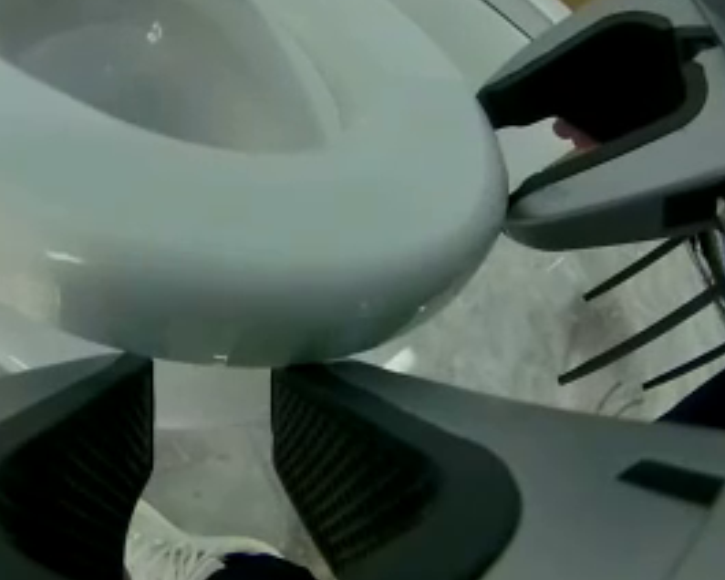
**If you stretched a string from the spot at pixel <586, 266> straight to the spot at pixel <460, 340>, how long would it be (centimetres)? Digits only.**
68.9

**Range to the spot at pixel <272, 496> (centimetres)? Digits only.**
55.4

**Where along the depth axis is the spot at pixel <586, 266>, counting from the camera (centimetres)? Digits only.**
132.4

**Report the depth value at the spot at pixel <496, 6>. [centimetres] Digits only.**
61.4

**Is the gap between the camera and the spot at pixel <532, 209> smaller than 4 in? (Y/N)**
N

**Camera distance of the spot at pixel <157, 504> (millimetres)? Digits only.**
464

